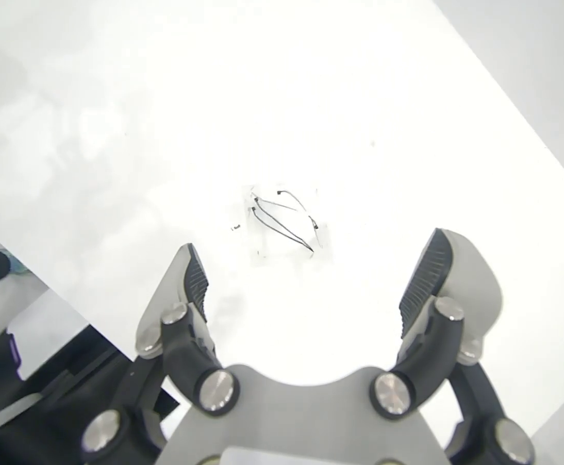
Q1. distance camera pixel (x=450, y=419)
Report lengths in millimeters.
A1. About 306 mm

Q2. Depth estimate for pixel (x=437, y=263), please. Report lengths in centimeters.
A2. About 8.6 cm

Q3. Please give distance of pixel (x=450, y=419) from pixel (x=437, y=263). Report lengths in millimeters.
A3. About 379 mm

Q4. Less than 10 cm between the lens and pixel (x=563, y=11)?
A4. No

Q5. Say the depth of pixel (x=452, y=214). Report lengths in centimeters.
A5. About 28.8 cm

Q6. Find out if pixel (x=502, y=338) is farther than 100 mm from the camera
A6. Yes

